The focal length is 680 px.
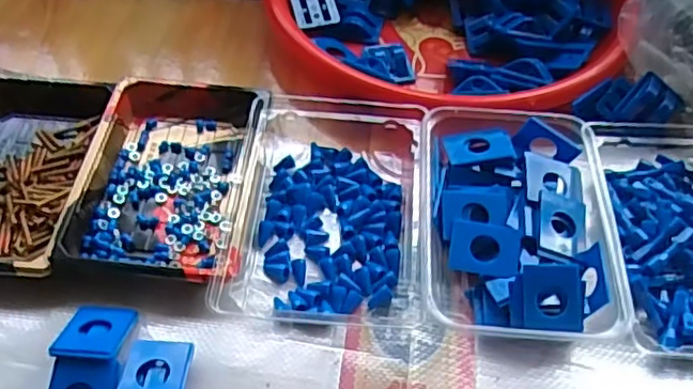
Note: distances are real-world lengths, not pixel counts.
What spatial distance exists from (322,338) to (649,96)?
0.953 ft

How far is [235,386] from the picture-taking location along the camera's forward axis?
0.37 meters

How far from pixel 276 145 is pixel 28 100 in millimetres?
193

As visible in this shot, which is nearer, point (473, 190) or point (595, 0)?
point (473, 190)

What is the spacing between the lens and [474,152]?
45.2cm

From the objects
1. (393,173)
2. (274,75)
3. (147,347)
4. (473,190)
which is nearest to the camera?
(147,347)

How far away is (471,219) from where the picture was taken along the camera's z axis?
421 mm

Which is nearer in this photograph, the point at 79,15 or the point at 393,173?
the point at 393,173

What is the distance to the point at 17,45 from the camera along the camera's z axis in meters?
0.56

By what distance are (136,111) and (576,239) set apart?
319mm

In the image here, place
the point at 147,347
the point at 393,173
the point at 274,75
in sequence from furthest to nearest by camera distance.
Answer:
the point at 274,75, the point at 393,173, the point at 147,347

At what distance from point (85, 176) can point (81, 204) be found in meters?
0.02

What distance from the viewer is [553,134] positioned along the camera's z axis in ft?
1.47

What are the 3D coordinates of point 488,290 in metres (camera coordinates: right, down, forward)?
(0.083, 0.056, 0.396)

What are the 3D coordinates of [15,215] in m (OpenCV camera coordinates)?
(-0.212, 0.013, 0.435)

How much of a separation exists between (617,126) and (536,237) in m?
0.12

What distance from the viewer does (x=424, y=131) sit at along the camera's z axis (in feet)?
1.48

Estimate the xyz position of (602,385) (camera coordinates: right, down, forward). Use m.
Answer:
(0.143, 0.107, 0.379)

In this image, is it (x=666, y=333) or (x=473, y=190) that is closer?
(x=666, y=333)

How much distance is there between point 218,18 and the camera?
58.9cm

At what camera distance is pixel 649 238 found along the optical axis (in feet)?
1.37

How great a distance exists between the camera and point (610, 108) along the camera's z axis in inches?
19.50

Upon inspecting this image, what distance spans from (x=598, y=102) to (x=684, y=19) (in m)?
0.09
